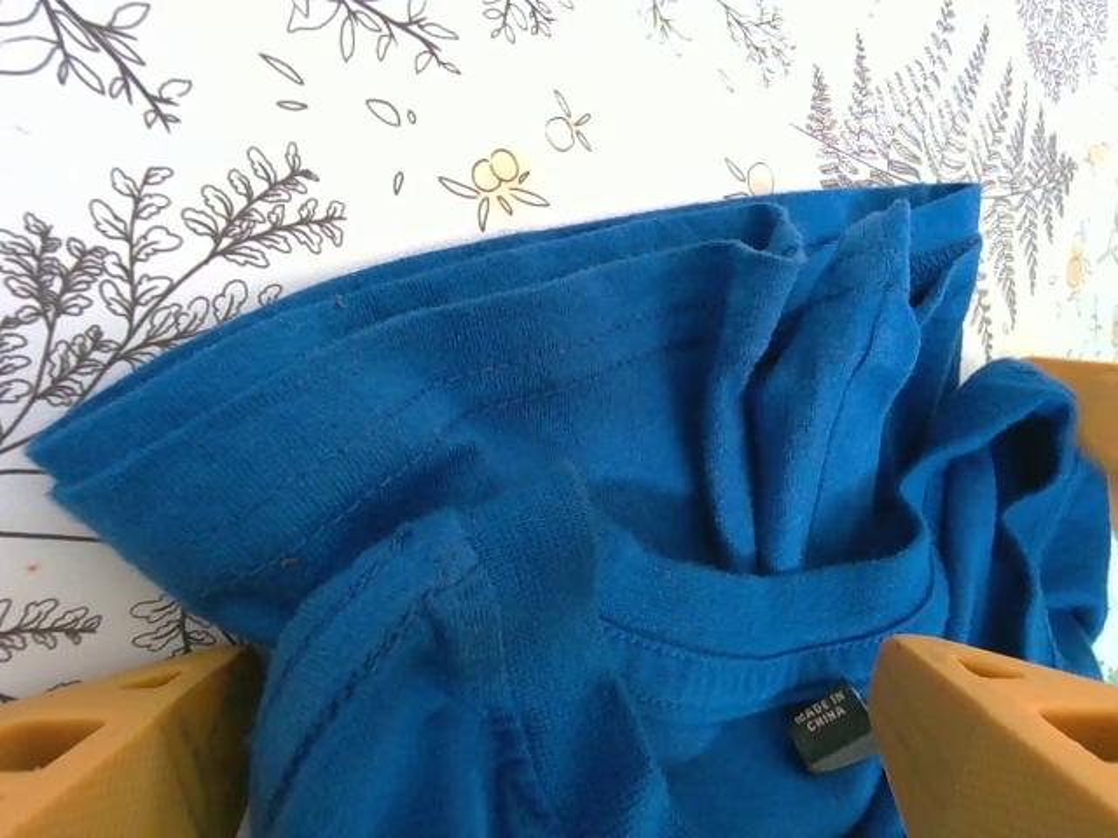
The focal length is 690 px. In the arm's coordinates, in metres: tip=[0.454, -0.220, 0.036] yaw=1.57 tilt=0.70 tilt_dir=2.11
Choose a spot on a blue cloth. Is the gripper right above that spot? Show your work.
Blue cloth: at (556, 505)
Going straight down, the gripper lands at: (565, 675)
Offset right in the image ≈ 0.000 m
Offset up in the image ≈ 0.023 m
Image right, in the arm's axes = (cos(yaw), sin(yaw)) = (cos(1.57), sin(1.57)) = (0.001, 1.000)
Image up, in the arm's axes = (-sin(yaw), cos(yaw)) = (-1.000, 0.001)
Move = offset right × image right + offset up × image up = 0.000 × (0.001, 1.000) + 0.023 × (-1.000, 0.001) = (-0.023, 0.000) m
Goal = tip + move = (0.454, -0.220) + (-0.023, 0.000) = (0.431, -0.220) m
Distance to move = √((-0.023)² + 0.000²) = 0.023 m
Lined up (within 0.02 m)? 0.023 ≥ 0.02, so no
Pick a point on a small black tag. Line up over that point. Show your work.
Small black tag: at (832, 734)
Going straight down, the gripper lands at: (565, 675)
Offset right in the image ≈ 0.061 m
Offset up in the image ≈ -0.030 m
Image right, in the arm's axes = (cos(yaw), sin(yaw)) = (cos(1.57), sin(1.57)) = (0.001, 1.000)
Image up, in the arm's axes = (-sin(yaw), cos(yaw)) = (-1.000, 0.001)
Move = offset right × image right + offset up × image up = 0.061 × (0.001, 1.000) + (-0.030) × (-1.000, 0.001) = (0.030, 0.061) m
Goal = tip + move = (0.454, -0.220) + (0.030, 0.061) = (0.484, -0.159) m
Distance to move = √(0.030² + 0.061²) = 0.068 m
Lined up already (within 0.02 m)? 0.068 ≥ 0.02, so no
